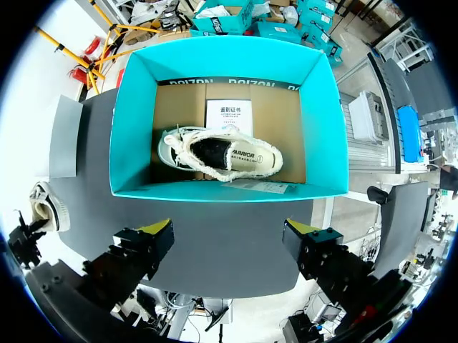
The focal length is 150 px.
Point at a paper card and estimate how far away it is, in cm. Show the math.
Position in the image: (229, 113)
Edge pixels: (205, 117), (252, 117)
Apparent size = 252 − 205 = 47 px
Physical size ≈ 11.2 cm
Distance = focal length × physical size / apparent size = 150 × 11.2 / 47 = 35.7 cm
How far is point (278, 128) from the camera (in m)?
0.342
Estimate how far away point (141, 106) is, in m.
0.272
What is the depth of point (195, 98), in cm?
34.1
